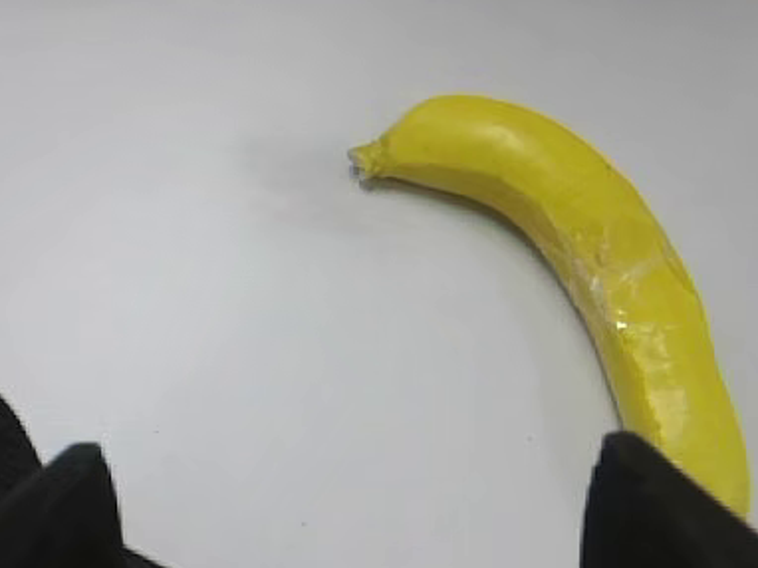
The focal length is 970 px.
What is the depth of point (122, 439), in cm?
30.2
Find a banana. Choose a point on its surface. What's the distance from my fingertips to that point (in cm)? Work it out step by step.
Where the fingertips would meet: pixel (360, 521), depth ≈ 12.1 cm
Banana: pixel (491, 153), depth ≈ 30.8 cm
Ahead = object depth - fingertip depth = 30.8 - 12.1 = 18.7 cm
Right of the fingertips ≈ 4.0 cm
Down from the fingertips ≈ -7.7 cm
Total distance = √(ahead² + right² + down²) = √(18.7² + 4.0² + (-7.7)²) = 20.6 cm
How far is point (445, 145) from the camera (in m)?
0.311
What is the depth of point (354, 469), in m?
0.303
